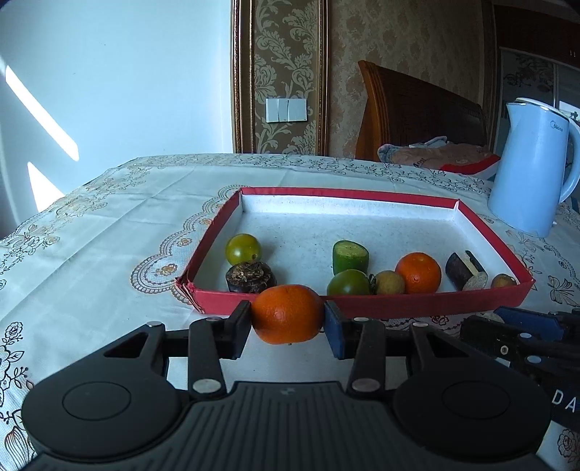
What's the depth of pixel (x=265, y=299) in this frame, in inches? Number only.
5.5

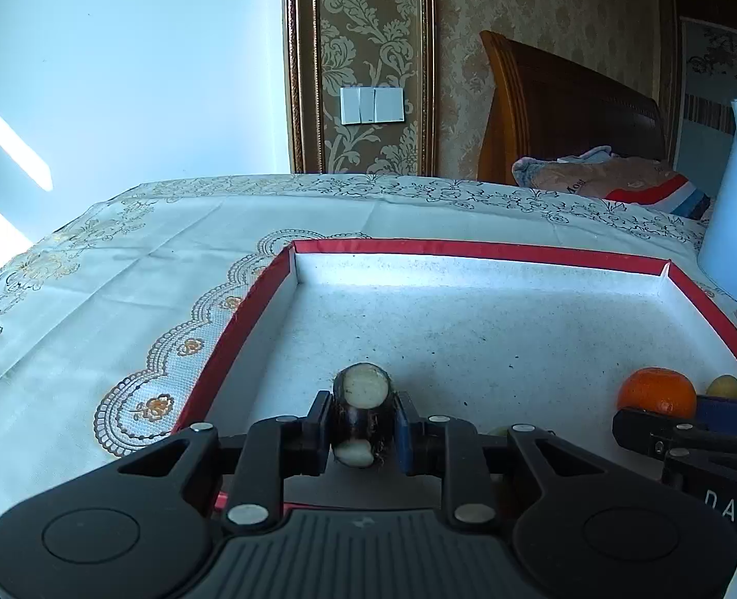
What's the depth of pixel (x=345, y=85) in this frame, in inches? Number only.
31.2

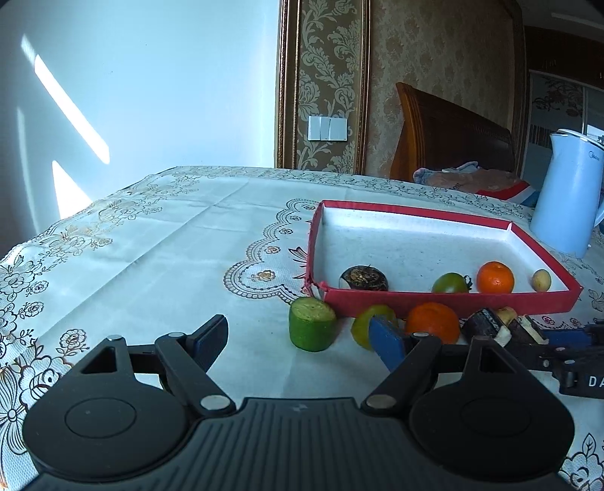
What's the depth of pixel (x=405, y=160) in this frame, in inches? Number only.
47.4

